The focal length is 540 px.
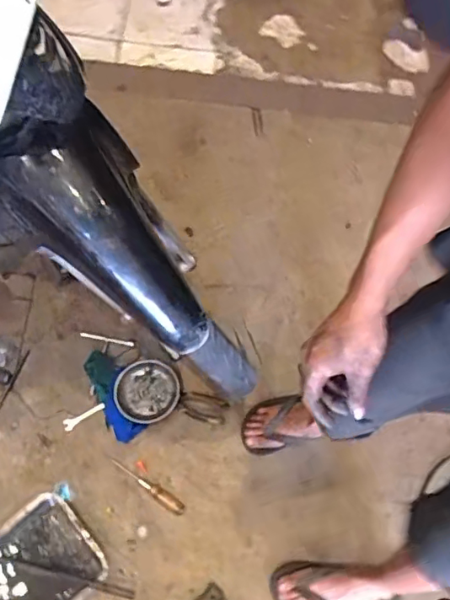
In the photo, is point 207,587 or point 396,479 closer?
point 207,587

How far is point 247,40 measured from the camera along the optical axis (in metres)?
1.756

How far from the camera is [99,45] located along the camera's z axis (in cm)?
174.5

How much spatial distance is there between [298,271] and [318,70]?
73.1 centimetres

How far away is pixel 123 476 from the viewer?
1.161 meters

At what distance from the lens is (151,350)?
1302 millimetres

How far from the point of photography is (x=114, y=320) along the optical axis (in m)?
1.312

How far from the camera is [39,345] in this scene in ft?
4.136

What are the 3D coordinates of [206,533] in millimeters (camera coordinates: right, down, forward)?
(-44, 507, 1138)

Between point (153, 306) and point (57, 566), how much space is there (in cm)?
66.9

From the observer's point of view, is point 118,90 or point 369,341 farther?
point 118,90

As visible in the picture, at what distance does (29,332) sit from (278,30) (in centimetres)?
125.1

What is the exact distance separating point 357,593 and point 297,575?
0.123 metres

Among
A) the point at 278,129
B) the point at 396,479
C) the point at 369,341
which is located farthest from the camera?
the point at 278,129

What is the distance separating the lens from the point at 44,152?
686mm

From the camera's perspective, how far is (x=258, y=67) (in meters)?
1.702

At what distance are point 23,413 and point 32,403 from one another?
32 millimetres

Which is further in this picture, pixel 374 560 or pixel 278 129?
pixel 278 129

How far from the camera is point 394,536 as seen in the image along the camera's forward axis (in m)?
1.183

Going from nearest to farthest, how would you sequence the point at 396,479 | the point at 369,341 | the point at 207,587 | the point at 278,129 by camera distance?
the point at 369,341
the point at 207,587
the point at 396,479
the point at 278,129

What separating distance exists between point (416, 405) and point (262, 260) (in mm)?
761

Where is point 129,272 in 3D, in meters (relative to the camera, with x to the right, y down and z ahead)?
(-0.130, -0.035, 0.720)

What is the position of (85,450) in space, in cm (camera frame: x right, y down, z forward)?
(-31.4, 33.8, 117.5)
